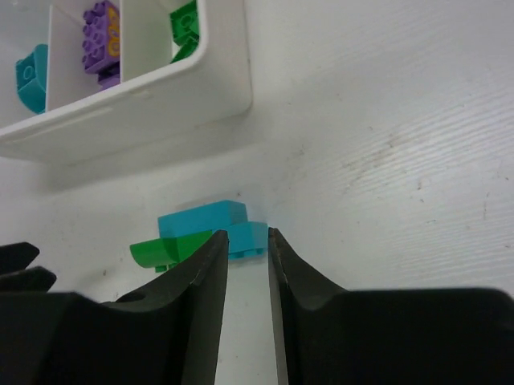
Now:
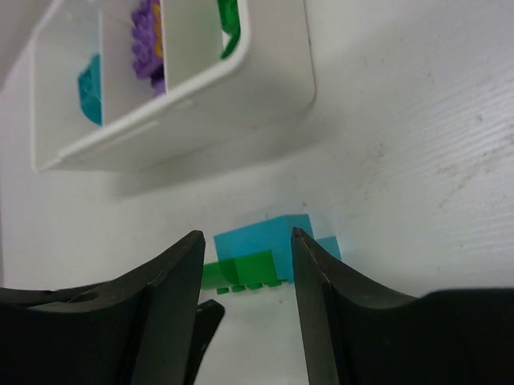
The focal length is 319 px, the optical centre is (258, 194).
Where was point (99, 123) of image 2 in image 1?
[37, 111]
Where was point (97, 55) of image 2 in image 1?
[44, 46]
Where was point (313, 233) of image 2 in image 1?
[248, 217]
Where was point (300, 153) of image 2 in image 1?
[237, 150]
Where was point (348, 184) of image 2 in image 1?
[276, 176]
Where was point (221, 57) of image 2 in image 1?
[171, 62]
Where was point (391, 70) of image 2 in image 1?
[311, 89]
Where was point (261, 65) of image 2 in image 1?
[213, 67]
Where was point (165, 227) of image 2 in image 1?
[99, 219]
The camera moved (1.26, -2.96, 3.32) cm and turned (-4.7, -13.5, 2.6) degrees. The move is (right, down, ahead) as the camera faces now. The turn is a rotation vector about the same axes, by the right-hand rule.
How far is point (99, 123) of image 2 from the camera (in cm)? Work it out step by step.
In image 1: (37, 111)
Lens distortion: small
Without the rotation = (37, 111) rotated by (4.7, 13.5, -2.6) degrees = (127, 102)
Parallax in x = 127 - 99 = 28 px
Pixels from centre = 127 - 258 = -131 px
Depth = (focal length * move right - pixels from centre * move ahead) / parallax = (319 * 1.26 - (-131) * 3.32) / 28 = (401.94 - (-434.92)) / 28 = 836.86 / 28 = 29.9 cm
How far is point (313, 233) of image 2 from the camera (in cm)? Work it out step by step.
In image 1: (248, 217)
Lens distortion: small
Without the rotation = (248, 217) rotated by (4.7, 13.5, -2.6) degrees = (325, 190)
Parallax in y = 190 - 233 = -43 px
Pixels from centre = 190 - 194 = -4 px
Depth = (focal length * move down - pixels from centre * move ahead) / parallax = (319 * (-2.96) - (-4) * 3.32) / (-43) = (-944.24 - (-13.28)) / (-43) = -930.96 / (-43) = 21.7 cm
